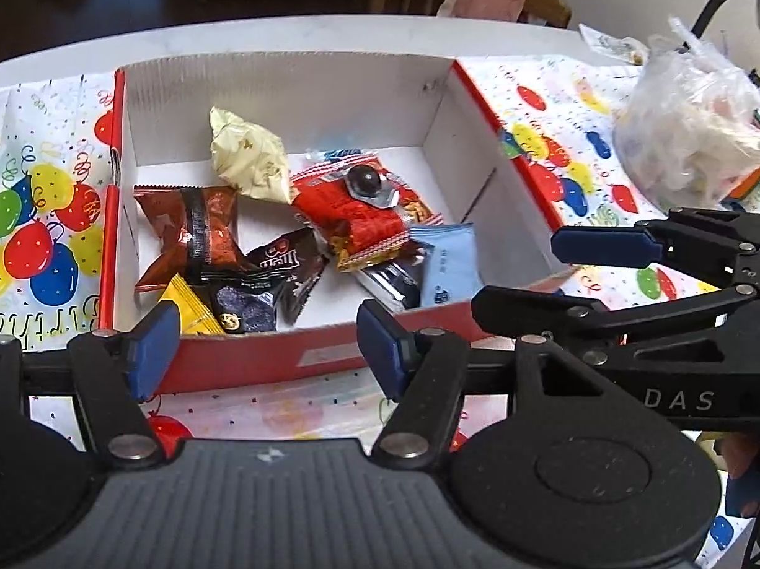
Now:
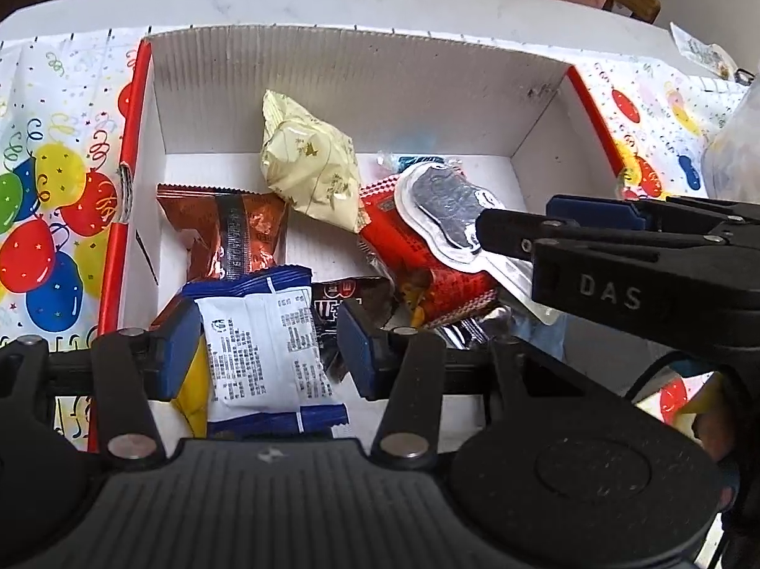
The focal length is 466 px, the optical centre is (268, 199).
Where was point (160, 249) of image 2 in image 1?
[139, 233]
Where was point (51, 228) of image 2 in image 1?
[48, 226]
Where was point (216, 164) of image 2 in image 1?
[179, 169]
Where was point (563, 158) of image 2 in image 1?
[458, 134]
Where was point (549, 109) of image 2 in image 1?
[443, 100]
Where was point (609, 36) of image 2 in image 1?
[517, 42]
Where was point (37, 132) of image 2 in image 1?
[30, 155]
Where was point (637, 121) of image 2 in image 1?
[543, 109]
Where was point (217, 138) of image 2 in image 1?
[177, 149]
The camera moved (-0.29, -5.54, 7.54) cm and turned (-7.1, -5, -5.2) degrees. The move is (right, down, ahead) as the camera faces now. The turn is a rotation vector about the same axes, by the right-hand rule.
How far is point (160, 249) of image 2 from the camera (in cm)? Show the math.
Same point in image 1: (139, 233)
Lens distortion: small
With the camera's turn undone = (139, 233) rotated by (7.1, 5, 5.2) degrees = (182, 165)
Shift in y = 165 − 249 = -84 px
Pixels from centre = 165 − 199 = -34 px
Depth = (focal length × move down − pixels from centre × move ahead) ÷ shift = (466 × (-5.54) − (-34) × 7.54) ÷ (-84) = (-2581.64 − (-256.36)) ÷ (-84) = -2325.28 ÷ (-84) = 27.7 cm
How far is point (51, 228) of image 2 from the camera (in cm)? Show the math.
Same point in image 1: (48, 226)
Lens distortion: too large to triangulate
Estimated depth ≈ 28.3 cm
